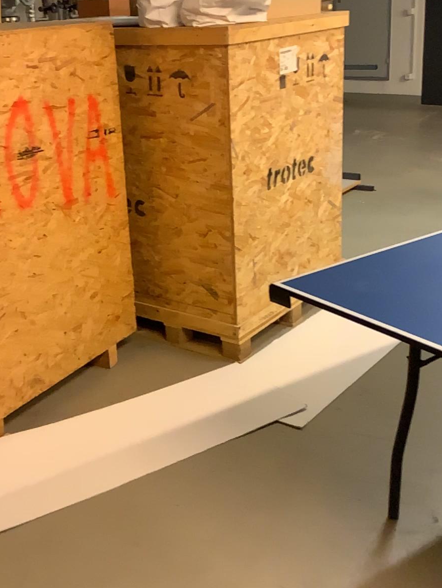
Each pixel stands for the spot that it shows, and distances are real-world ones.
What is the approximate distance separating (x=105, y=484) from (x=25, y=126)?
1.23 m

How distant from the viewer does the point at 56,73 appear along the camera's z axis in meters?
2.80

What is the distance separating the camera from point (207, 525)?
7.93 ft

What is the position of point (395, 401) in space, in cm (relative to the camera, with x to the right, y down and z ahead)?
(66, 40, 309)

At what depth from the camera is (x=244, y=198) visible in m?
3.27

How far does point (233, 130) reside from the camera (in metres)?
3.15

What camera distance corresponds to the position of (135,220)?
3547mm

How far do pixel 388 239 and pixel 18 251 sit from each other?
8.92 feet

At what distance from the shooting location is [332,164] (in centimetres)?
383

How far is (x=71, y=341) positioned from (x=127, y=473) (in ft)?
2.18

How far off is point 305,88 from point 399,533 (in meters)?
1.94

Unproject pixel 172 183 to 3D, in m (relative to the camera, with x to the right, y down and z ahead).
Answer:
(-0.20, -0.46, 3.32)

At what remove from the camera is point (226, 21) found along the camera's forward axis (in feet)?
9.76

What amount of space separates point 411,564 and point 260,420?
0.86m

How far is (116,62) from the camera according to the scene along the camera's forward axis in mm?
3234

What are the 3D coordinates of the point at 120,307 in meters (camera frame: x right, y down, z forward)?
(-0.43, 0.06, 3.39)

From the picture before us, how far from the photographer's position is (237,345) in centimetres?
346
